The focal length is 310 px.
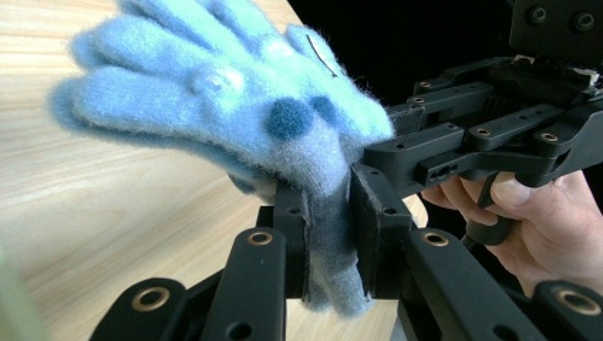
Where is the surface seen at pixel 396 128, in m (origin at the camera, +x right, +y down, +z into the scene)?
(0.044, -0.020, 0.143)

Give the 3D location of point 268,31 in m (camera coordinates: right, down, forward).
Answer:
(-0.012, -0.049, 0.109)

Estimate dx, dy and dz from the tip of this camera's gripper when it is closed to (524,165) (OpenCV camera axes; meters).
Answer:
(0.081, -0.010, 0.011)

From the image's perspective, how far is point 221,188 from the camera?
256mm

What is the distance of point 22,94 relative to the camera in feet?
0.599

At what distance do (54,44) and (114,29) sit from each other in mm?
179

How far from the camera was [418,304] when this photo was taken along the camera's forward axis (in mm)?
67

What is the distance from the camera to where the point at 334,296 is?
3.75 inches

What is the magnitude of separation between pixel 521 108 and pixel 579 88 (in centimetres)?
2.2

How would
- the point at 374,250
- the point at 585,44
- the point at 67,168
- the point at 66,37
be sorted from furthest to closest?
the point at 66,37 > the point at 67,168 > the point at 585,44 > the point at 374,250

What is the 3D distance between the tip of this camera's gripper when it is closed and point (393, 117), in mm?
54

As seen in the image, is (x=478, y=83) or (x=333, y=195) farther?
(x=478, y=83)

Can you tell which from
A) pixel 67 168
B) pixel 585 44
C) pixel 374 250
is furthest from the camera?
pixel 67 168

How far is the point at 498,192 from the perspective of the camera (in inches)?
5.85

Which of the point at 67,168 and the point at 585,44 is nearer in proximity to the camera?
the point at 585,44

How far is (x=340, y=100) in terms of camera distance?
10.3cm

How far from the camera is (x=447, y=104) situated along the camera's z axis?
0.153 meters

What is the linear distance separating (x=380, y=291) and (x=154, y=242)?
16.7cm

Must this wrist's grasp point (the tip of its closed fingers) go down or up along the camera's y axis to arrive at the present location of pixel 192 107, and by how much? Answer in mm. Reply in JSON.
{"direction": "up", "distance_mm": 25}

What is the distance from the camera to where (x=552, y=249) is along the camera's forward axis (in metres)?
0.175

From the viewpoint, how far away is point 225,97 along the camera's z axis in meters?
0.086

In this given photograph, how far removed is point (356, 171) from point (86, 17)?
262 millimetres

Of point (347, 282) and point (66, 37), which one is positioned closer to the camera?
point (347, 282)

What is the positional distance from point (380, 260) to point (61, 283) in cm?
16.7

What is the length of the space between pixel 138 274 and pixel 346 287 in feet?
0.473

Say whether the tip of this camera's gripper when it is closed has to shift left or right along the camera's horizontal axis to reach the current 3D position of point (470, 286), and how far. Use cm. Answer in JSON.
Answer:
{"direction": "right", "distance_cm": 2.0}

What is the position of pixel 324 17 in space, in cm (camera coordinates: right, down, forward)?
(4.4, -29.0, 58.2)
